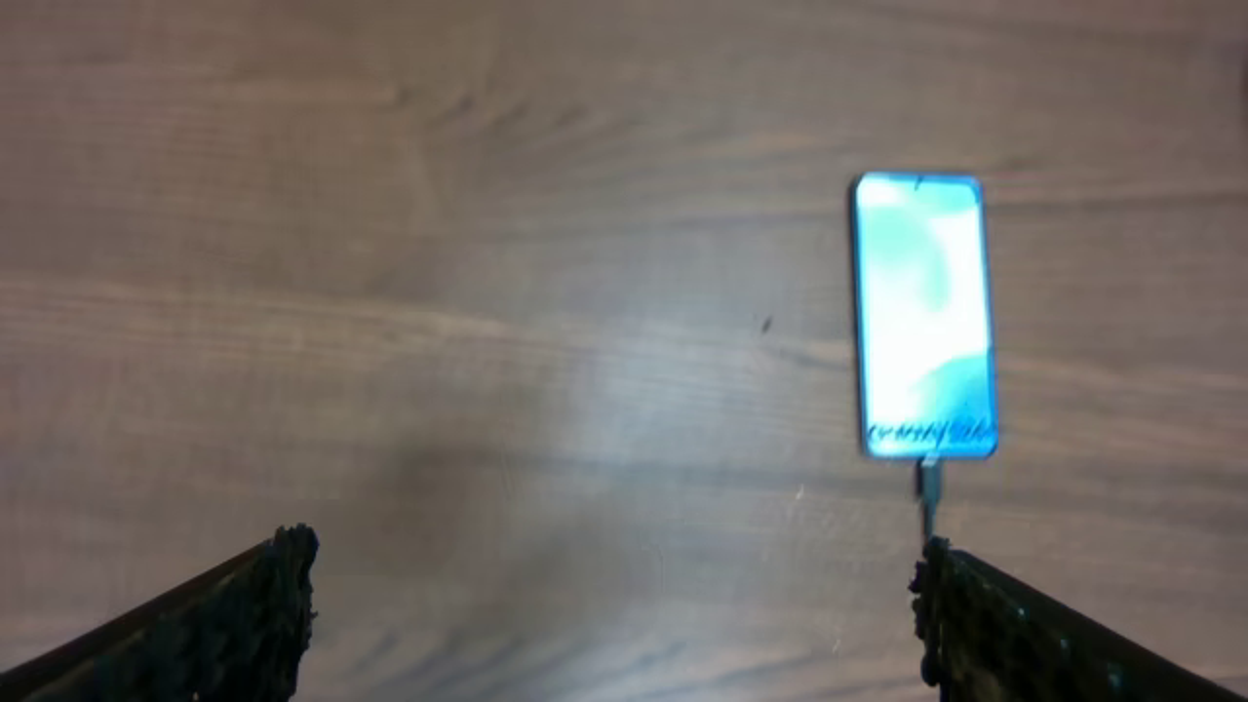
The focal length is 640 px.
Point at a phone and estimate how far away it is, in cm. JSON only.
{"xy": [921, 246], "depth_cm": 35.5}
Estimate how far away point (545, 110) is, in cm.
35.3
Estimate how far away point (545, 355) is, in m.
0.334
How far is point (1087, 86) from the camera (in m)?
0.388
